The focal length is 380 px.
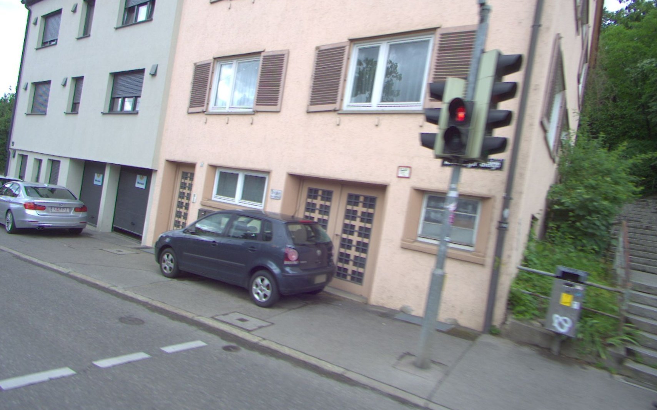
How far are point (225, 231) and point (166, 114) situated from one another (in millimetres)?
6166

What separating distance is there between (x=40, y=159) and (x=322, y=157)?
49.4 ft

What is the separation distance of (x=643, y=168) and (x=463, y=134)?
2617cm

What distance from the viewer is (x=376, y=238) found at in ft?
24.3

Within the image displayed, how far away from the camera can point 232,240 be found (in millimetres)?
6493

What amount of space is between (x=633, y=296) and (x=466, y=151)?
3.58 m

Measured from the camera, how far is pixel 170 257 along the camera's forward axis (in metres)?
7.33

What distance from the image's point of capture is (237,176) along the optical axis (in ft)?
31.6

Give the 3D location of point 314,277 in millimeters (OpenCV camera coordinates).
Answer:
(-239, 1170, 6347)

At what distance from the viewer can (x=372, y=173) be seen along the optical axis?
23.7 ft

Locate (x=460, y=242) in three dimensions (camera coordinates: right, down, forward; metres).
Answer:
(2.21, 0.61, 6.36)

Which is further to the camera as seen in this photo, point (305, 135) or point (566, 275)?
point (305, 135)

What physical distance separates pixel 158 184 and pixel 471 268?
353 inches

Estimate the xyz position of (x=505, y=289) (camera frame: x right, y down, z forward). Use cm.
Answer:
(267, 124, 575)

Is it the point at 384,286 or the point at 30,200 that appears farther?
the point at 30,200

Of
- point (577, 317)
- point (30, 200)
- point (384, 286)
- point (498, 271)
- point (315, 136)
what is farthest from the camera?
point (30, 200)

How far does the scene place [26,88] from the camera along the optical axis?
17.2 meters

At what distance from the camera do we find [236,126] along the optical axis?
30.8 feet

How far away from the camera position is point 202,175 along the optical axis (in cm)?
1000

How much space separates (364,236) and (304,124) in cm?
267

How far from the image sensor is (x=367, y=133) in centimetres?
732

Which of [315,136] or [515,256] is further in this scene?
[315,136]

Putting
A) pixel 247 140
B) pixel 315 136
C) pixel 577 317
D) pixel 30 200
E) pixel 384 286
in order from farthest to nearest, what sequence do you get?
pixel 30 200, pixel 247 140, pixel 315 136, pixel 384 286, pixel 577 317
